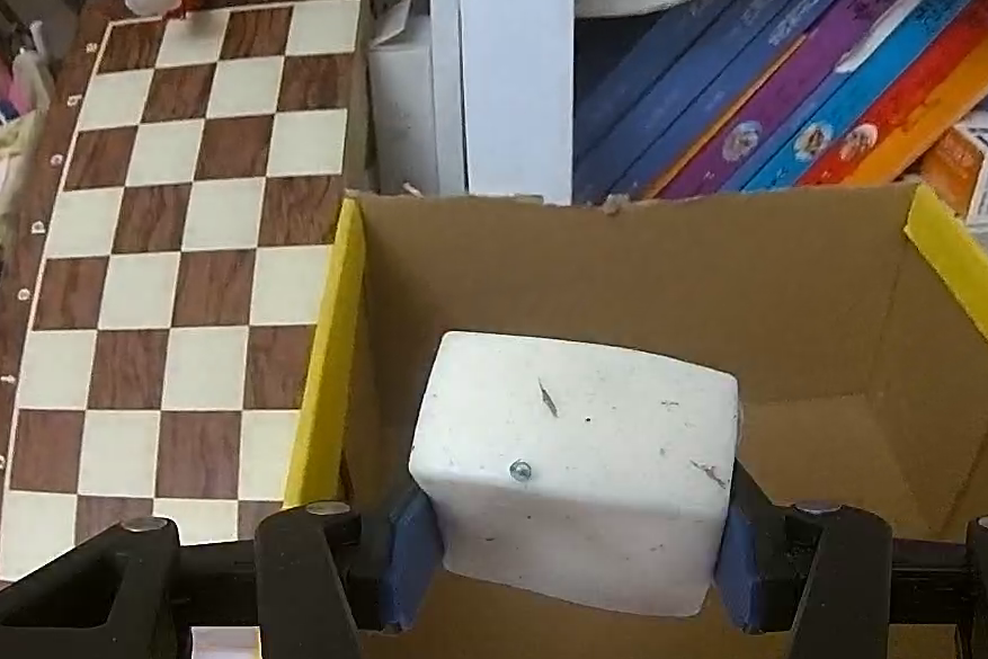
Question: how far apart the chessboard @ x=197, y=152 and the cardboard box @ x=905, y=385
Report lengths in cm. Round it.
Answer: about 32 cm

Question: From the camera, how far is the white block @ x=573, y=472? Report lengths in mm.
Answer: about 124 mm

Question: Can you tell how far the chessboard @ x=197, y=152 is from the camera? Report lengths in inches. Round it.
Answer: about 12 in

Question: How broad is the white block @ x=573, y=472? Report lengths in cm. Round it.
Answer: about 5 cm

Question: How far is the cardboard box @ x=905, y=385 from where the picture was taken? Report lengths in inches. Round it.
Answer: about 14 in

